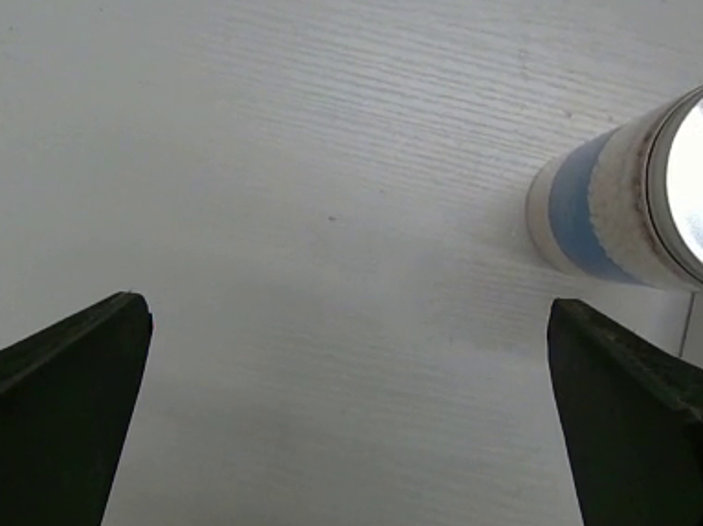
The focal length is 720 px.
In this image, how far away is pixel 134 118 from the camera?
0.324m

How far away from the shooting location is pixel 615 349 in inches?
4.29

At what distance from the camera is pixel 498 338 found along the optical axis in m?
0.322

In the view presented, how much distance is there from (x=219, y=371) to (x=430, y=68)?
0.165 m

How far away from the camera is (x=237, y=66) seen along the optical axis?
323 mm

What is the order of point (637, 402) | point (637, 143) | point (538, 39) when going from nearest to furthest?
point (637, 402)
point (637, 143)
point (538, 39)

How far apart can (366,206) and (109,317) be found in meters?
0.200

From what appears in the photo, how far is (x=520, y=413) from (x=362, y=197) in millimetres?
119

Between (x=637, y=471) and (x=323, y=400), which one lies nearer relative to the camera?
(x=637, y=471)

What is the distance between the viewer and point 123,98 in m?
0.324

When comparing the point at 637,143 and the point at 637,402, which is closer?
the point at 637,402

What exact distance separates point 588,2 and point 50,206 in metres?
0.260

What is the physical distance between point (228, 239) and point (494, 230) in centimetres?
11.9

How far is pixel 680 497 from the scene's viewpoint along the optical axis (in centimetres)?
8.4

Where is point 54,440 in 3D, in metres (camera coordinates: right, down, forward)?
(-0.045, 0.027, 0.111)

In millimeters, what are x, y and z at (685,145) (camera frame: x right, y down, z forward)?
(81, -29, 172)

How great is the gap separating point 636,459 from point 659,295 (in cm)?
24.3

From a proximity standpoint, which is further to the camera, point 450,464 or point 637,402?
point 450,464

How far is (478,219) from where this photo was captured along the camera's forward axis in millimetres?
321

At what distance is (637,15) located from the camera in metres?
0.319

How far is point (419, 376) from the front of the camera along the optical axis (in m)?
0.323

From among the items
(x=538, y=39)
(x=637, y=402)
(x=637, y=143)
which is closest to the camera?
(x=637, y=402)

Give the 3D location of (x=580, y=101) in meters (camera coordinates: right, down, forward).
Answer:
(0.104, -0.073, 0.320)
